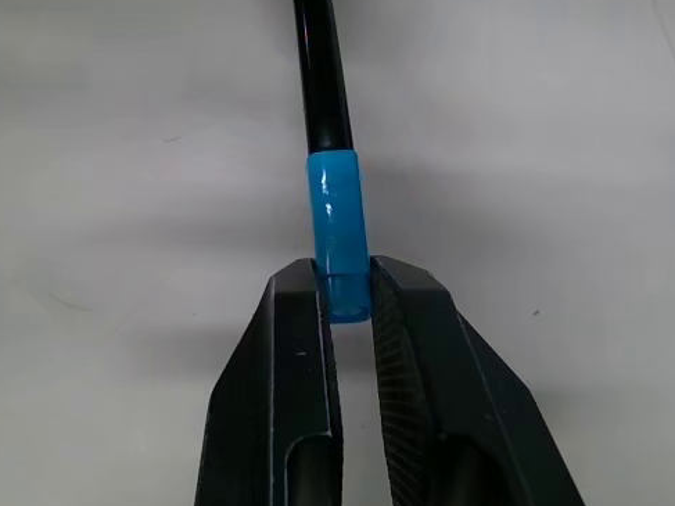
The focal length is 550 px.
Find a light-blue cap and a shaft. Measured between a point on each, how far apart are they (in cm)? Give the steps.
Light-blue cap: at (333, 226), depth: about 9.9 cm
Shaft: at (315, 53), depth: about 11.0 cm
Gap across the image: about 3.5 cm
Depth gap = 11.0 - 9.9 = 1.1 cm
Straight-line distance = sqrt(gap across the image^2 + depth gap^2) = sqrt(3.5^2 + 1.1^2) = 3.7 cm
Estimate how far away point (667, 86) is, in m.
0.209
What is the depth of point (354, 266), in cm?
9.7
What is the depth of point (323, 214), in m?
0.100
